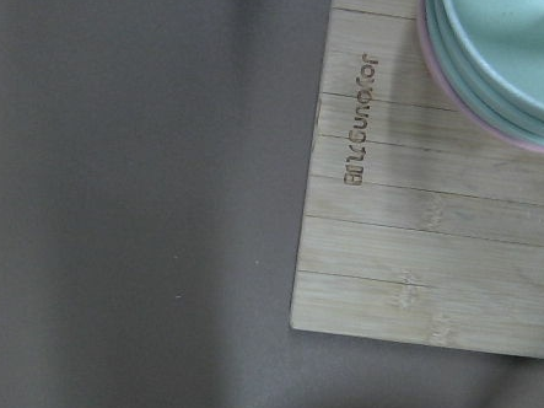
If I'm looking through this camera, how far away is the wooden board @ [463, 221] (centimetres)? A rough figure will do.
About 31 cm
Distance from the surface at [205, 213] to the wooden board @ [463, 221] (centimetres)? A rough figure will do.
About 15 cm
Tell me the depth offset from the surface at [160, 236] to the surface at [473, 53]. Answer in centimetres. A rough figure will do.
About -13 cm
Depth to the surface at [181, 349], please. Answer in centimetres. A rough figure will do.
About 34 cm
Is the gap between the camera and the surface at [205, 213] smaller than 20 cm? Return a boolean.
False
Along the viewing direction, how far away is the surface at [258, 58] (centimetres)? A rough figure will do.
About 32 cm
